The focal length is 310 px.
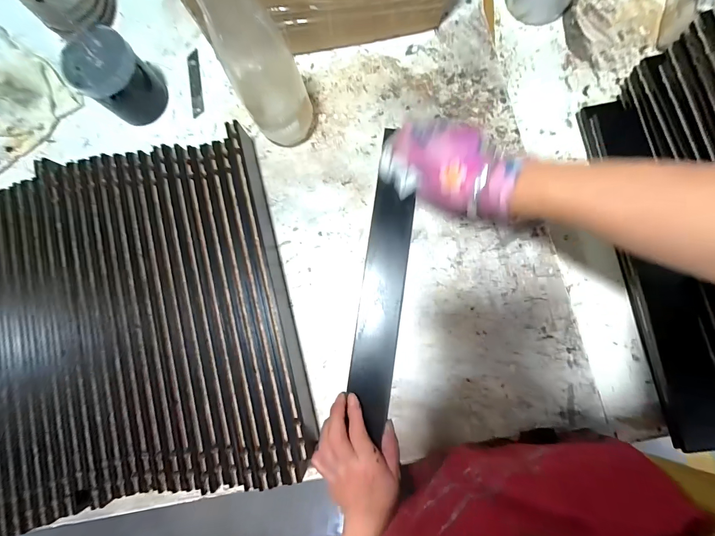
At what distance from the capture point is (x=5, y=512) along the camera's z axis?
34.1 cm

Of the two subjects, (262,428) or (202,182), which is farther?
(202,182)

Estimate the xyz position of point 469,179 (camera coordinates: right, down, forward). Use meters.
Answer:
(0.110, -0.087, 0.301)

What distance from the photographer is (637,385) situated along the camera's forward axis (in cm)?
36.8

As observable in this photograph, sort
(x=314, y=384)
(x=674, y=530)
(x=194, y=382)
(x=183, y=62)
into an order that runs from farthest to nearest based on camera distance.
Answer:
(x=183, y=62) > (x=314, y=384) > (x=194, y=382) > (x=674, y=530)

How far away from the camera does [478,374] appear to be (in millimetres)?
369

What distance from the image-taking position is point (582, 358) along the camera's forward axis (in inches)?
14.19

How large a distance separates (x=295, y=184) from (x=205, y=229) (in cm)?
12.7

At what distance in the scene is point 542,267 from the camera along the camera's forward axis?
1.236ft

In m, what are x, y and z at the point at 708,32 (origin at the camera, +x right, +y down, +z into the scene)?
(0.360, -0.242, 0.315)

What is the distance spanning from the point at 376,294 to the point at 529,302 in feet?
0.613

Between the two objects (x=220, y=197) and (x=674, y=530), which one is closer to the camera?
(x=674, y=530)

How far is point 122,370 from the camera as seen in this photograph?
1.144 ft

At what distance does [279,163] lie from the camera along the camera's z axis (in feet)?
1.370

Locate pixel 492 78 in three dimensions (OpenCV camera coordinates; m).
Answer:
(0.182, -0.255, 0.413)

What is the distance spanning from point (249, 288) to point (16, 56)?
0.512m

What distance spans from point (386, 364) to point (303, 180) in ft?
0.853

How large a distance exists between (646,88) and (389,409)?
1.652 feet

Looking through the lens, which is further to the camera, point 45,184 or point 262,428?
point 45,184

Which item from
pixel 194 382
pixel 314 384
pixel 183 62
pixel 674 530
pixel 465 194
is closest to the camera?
pixel 674 530

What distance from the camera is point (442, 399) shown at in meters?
0.367

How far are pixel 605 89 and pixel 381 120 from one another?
0.312 meters

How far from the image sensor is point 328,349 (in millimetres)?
384
